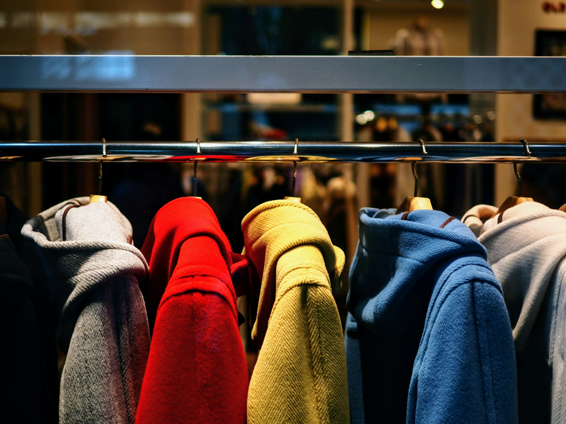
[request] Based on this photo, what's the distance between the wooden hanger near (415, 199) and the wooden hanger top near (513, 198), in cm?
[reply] roughly 15.5 cm
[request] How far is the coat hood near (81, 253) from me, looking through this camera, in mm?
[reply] roughly 786 mm
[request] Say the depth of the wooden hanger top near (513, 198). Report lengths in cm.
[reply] roughly 96.5 cm
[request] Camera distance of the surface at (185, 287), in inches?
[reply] roughly 28.9 in
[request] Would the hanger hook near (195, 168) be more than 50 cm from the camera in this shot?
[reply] yes
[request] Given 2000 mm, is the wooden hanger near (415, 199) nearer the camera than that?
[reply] yes
